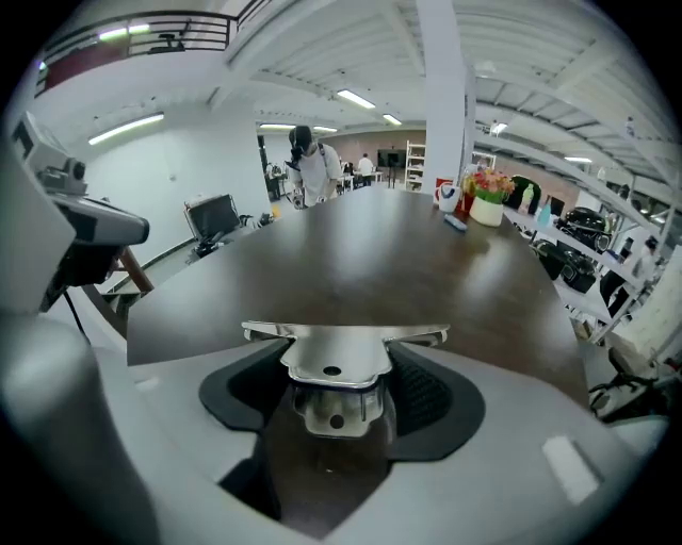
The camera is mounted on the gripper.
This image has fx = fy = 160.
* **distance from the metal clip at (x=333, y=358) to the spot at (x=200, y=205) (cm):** 315.4
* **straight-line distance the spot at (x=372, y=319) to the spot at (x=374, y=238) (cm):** 22.1
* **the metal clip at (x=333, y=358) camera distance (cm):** 8.4
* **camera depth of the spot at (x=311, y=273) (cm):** 28.0
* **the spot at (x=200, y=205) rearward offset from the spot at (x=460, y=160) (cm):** 135.8
